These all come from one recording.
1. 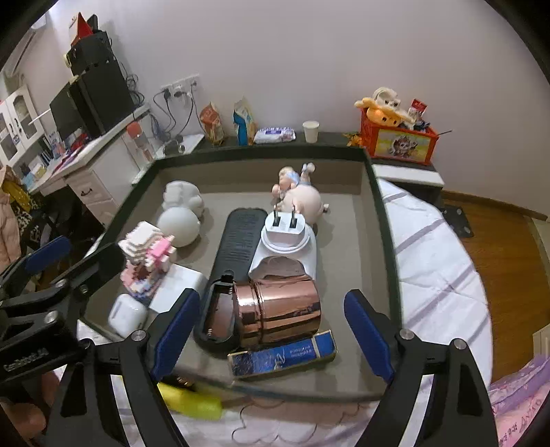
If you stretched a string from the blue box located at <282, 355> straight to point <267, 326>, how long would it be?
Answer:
23 millimeters
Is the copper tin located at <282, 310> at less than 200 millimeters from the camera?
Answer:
Yes
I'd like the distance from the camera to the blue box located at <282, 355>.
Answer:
118 millimeters
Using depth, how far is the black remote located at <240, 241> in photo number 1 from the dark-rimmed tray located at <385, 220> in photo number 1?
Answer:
133 millimeters
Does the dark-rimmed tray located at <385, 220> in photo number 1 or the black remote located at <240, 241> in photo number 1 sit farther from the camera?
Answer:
The black remote
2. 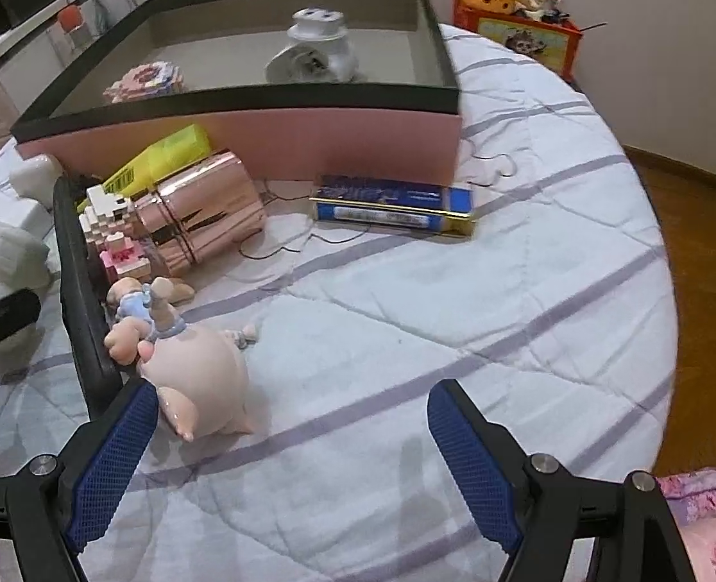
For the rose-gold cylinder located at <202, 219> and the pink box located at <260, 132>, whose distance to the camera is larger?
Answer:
The pink box
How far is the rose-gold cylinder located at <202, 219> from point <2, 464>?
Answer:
159 millimeters
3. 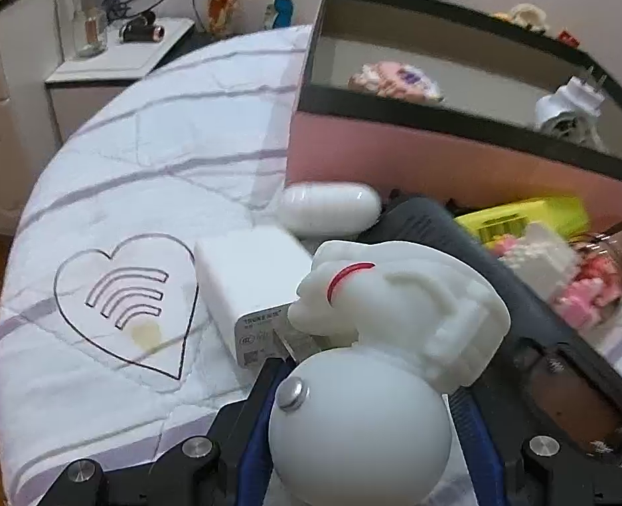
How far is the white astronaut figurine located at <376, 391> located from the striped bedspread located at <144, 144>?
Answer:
192 millimeters
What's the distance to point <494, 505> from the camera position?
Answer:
63 millimeters
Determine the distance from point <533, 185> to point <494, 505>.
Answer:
174 millimeters
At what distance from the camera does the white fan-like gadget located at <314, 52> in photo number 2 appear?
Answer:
220 millimeters
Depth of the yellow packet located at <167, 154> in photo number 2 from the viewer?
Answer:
169 millimeters
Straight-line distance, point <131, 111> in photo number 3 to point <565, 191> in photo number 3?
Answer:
266 millimeters
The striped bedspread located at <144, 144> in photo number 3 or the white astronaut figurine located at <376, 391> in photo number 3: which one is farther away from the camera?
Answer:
The striped bedspread
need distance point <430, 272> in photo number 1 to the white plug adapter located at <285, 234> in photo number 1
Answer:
152 millimeters
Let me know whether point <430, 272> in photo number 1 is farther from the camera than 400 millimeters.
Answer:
No
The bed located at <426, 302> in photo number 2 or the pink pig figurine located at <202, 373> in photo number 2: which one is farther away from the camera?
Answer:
The bed
